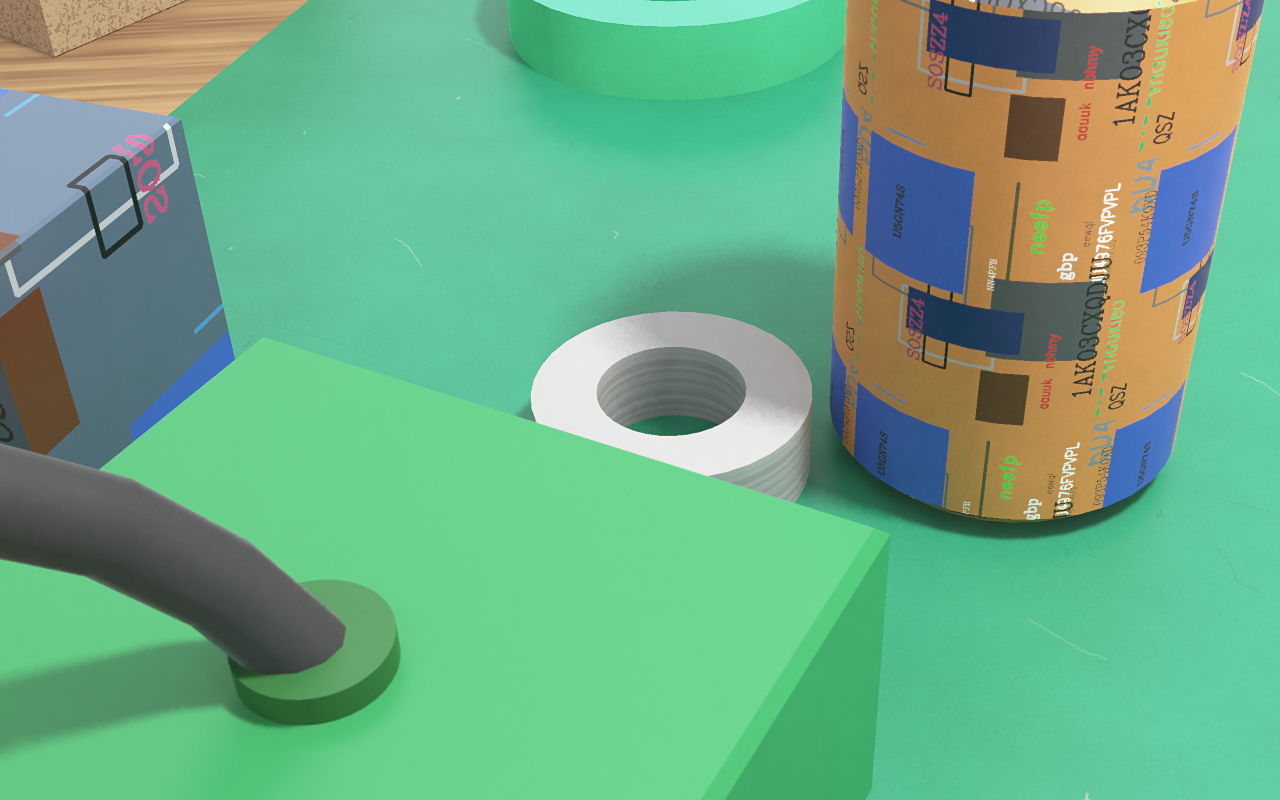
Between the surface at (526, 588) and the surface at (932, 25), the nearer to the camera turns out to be the surface at (526, 588).
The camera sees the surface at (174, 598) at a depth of 20.9cm.
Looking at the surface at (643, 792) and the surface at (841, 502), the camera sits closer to the surface at (643, 792).
